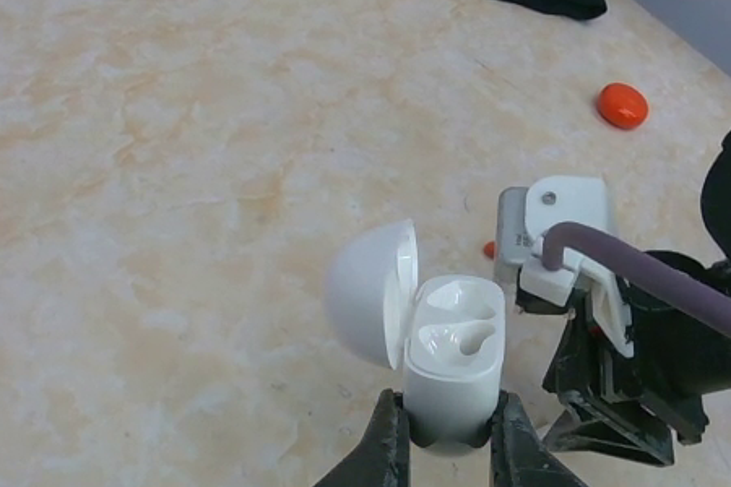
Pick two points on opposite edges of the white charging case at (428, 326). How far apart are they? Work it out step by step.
Physical size: about 4.5 cm
Endpoints: (362, 235), (492, 413)
Size in the image = sqrt((492 - 362)^2 + (413 - 235)^2) = 220 px
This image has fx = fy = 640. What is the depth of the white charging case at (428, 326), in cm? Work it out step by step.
Depth = focal length * physical size / size in the image = 640 * 4.5 / 220 = 13.1 cm
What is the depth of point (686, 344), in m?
0.281
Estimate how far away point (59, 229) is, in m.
0.377
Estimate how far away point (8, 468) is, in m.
0.308
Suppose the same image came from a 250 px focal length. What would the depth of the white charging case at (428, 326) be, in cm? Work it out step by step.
Depth = focal length * physical size / size in the image = 250 * 4.5 / 220 = 5.1 cm
